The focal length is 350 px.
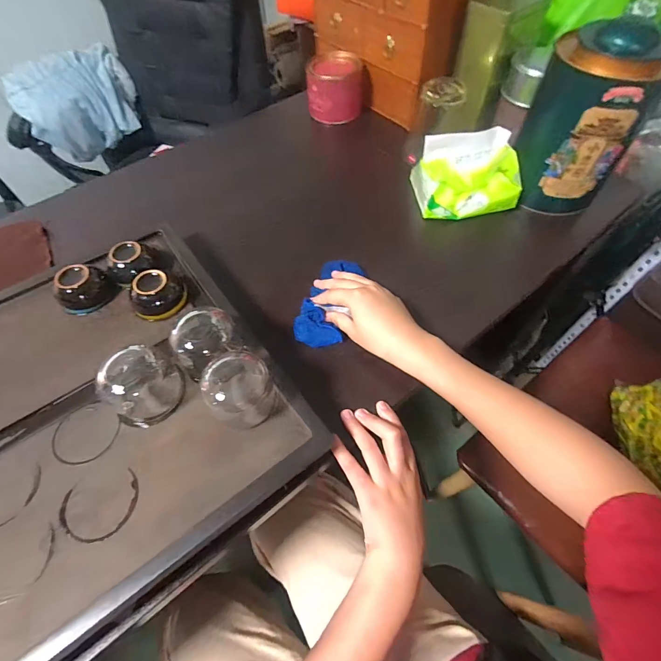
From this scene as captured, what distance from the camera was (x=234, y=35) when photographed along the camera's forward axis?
36.34 inches

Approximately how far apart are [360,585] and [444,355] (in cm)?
21.6

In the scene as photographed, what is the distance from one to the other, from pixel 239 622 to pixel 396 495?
0.365 metres

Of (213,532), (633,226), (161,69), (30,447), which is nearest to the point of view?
(213,532)

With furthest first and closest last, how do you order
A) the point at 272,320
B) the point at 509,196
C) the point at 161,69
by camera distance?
the point at 161,69, the point at 509,196, the point at 272,320

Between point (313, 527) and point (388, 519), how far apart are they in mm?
202

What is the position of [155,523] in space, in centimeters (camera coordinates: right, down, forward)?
(-14.0, 15.5, 28.5)

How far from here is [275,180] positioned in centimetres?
78.5

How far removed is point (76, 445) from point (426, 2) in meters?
0.676

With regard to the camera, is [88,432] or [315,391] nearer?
[88,432]

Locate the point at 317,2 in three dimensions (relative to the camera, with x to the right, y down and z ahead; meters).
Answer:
(-0.024, -0.583, 0.631)

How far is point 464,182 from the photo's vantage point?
487 millimetres

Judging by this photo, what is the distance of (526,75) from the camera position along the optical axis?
0.498 meters

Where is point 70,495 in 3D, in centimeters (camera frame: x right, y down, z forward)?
(-21.6, 13.7, 29.4)

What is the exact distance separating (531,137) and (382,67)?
0.274m

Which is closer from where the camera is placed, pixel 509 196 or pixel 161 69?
pixel 509 196

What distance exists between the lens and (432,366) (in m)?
0.346

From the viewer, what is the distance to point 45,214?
568mm

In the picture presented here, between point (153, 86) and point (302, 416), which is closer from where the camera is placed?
point (302, 416)

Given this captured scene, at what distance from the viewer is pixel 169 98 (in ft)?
3.512

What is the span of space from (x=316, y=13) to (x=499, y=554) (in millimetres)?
1233

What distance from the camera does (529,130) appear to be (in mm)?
486

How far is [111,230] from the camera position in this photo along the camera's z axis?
2.089 ft
